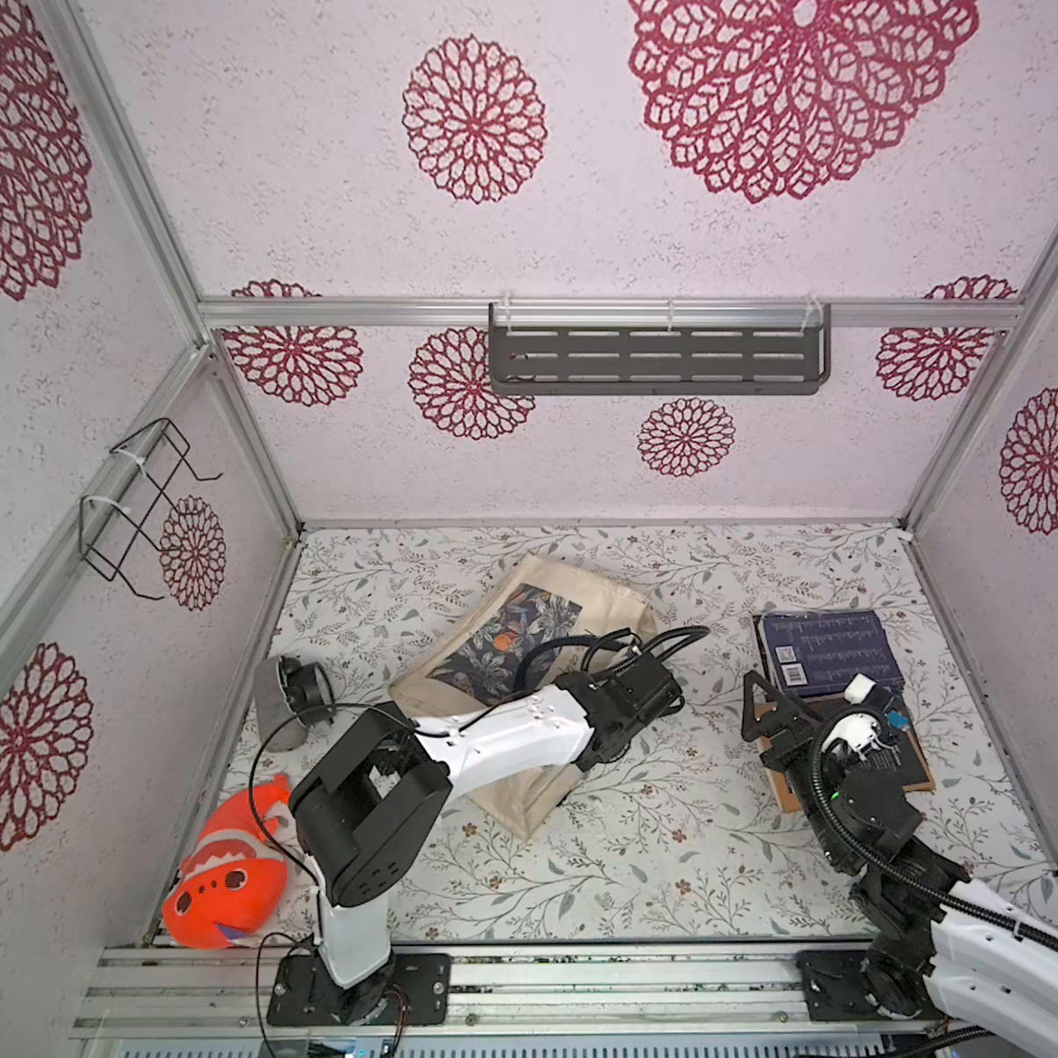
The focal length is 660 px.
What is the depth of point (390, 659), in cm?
104.6
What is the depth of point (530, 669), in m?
0.952
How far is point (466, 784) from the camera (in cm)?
52.0
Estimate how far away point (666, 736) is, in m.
0.963
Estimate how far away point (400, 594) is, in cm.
113.2
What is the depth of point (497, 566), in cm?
117.4
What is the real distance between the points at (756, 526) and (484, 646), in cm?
57.9
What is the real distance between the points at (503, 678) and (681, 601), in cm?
35.6
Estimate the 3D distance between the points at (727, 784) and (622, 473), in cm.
57.9
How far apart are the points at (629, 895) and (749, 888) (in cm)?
15.3
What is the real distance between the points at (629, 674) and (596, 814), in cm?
27.9
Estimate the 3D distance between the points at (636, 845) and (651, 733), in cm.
16.5
